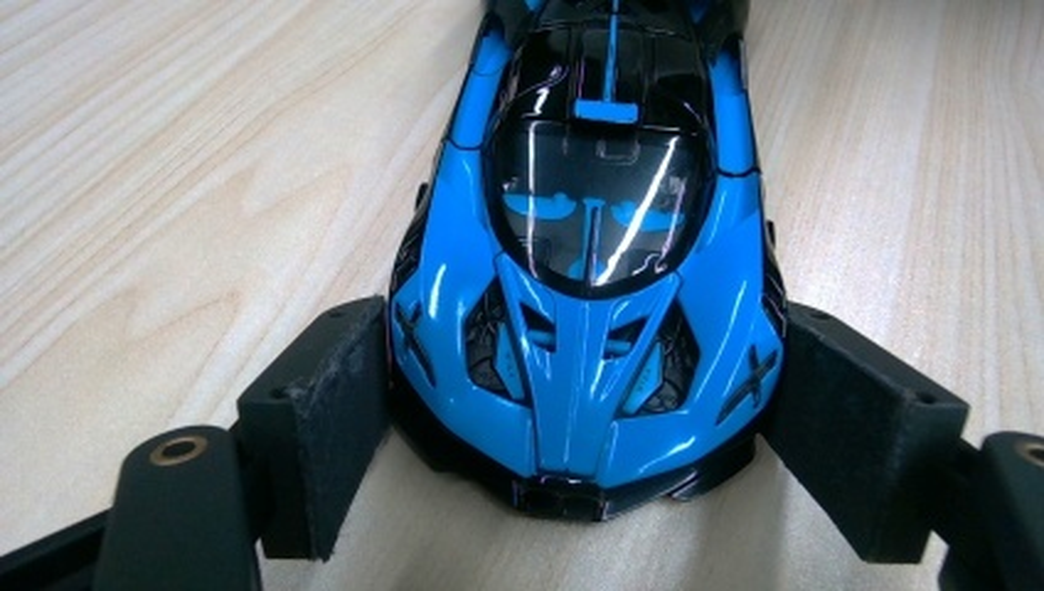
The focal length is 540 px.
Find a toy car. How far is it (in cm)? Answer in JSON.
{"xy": [589, 301], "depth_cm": 8.1}
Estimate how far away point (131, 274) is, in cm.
12.0
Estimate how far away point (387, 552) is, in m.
0.09
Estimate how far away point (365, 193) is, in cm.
13.1
